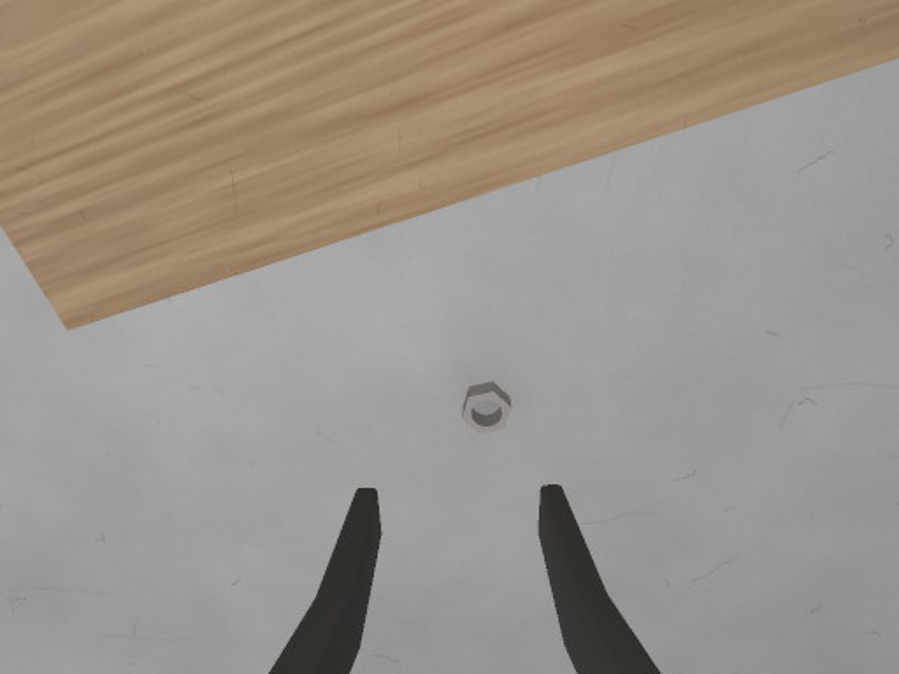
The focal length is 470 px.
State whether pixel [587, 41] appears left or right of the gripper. right
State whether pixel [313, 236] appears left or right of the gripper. left
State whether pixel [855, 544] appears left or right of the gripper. right
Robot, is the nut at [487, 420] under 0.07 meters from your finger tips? yes
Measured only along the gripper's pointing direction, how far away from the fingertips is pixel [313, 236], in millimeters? about 36 millimeters
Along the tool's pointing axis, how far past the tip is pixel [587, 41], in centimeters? about 3.3 centimeters
